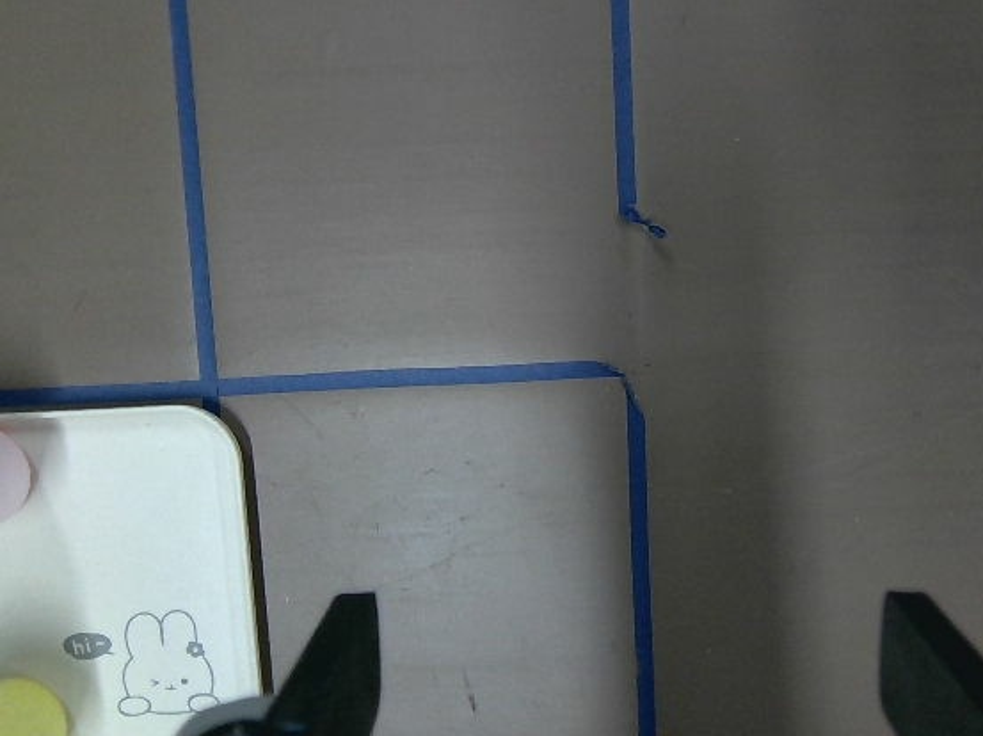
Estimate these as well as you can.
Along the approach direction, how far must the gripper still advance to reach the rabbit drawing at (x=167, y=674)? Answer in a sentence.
The gripper's remaining advance to be level with the rabbit drawing at (x=167, y=674) is 29.7 centimetres.

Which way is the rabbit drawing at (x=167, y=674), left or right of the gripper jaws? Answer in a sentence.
The side of the gripper that the rabbit drawing at (x=167, y=674) is on is the left.

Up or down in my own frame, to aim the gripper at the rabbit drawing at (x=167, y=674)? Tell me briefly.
It's down.

